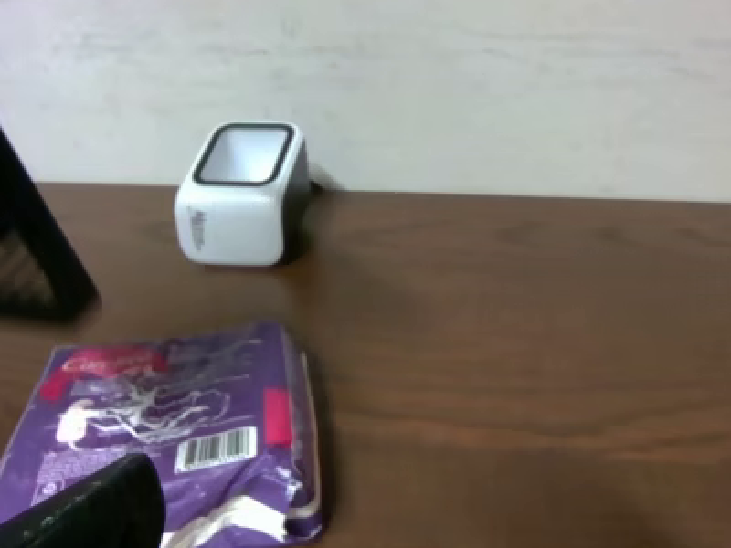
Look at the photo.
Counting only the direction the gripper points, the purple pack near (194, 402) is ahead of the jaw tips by fifteen centimetres.
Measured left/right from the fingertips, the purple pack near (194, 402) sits eleven centimetres to the left.
